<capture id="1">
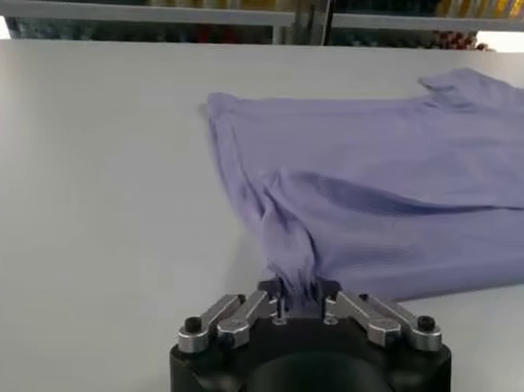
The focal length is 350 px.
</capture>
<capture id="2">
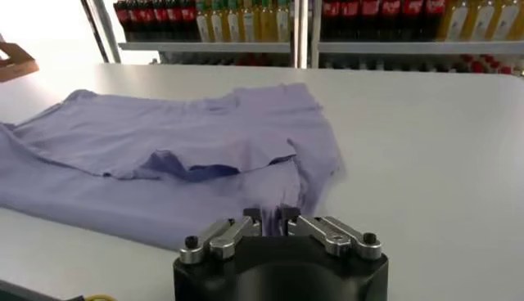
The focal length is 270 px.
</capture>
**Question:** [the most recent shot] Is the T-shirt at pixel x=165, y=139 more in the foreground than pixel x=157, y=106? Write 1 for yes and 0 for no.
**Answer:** 1

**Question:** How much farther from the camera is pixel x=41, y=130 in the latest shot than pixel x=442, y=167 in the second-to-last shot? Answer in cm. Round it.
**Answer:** 11 cm.

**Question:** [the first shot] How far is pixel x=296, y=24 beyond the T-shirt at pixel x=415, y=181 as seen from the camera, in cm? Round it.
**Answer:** 76 cm.

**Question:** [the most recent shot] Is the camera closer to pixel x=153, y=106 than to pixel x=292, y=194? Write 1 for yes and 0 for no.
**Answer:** 0

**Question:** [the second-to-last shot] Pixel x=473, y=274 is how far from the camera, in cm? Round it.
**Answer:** 26 cm.

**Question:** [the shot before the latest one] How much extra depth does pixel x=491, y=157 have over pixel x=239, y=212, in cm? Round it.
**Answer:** 9 cm.

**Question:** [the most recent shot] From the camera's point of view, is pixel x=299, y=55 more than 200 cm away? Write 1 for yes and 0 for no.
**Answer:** 0

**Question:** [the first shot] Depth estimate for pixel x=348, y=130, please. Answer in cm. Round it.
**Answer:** 40 cm.

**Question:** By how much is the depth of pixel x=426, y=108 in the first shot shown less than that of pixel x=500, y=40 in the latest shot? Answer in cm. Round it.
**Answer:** 46 cm.

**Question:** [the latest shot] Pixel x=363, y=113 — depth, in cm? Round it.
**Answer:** 46 cm.

